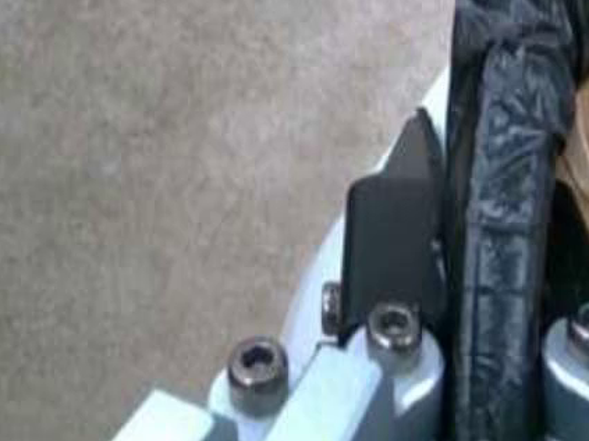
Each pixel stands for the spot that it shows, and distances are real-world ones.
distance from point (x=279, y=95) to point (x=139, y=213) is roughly 6 in
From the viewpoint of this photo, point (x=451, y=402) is 4 in away.
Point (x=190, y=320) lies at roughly 20 in from the camera.
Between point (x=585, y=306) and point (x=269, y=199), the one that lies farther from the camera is point (x=269, y=199).
